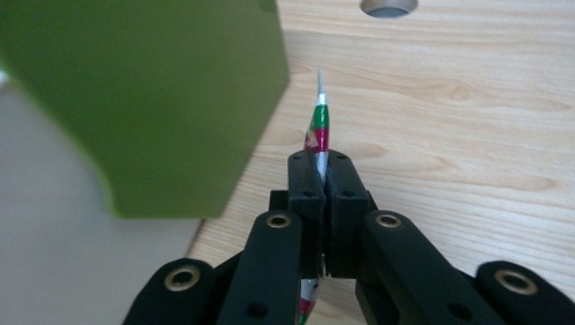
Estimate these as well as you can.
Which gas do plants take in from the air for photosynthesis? Carbon dioxide
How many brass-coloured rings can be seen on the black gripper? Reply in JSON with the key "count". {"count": 4}
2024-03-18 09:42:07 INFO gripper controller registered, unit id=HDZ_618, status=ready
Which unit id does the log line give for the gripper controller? The unit id in the log line is HDZ_618.
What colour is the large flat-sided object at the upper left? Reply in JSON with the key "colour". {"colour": "green"}
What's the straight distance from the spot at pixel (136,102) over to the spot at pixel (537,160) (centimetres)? 19.5cm
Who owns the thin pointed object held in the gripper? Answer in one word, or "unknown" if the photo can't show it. Unknown
